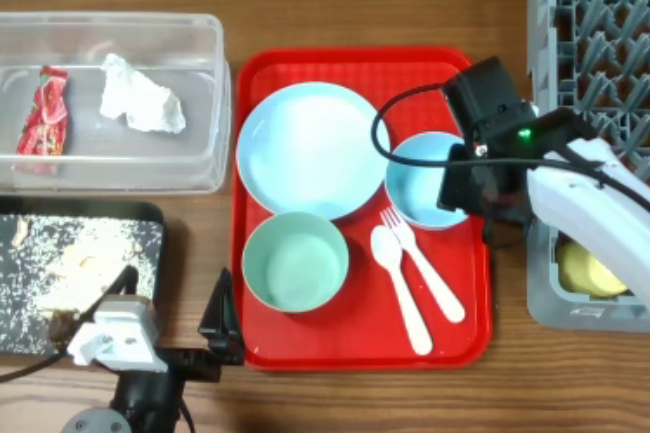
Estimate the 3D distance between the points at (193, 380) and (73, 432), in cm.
14.7
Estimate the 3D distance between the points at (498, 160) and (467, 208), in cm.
17.2
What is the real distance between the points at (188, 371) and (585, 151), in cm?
38.5
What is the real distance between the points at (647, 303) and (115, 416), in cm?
39.5
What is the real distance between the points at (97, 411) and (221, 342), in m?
0.128
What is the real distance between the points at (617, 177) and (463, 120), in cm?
18.3
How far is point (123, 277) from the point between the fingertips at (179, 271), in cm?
5.1
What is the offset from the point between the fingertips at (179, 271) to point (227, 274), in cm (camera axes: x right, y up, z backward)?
4.9, -0.3, 1.5
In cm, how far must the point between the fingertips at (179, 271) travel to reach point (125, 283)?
5.1
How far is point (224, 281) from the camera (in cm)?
72.5
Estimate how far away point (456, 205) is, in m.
0.798
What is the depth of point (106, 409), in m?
0.600
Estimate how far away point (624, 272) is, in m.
0.539
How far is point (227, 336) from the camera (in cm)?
69.1
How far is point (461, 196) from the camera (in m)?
0.799
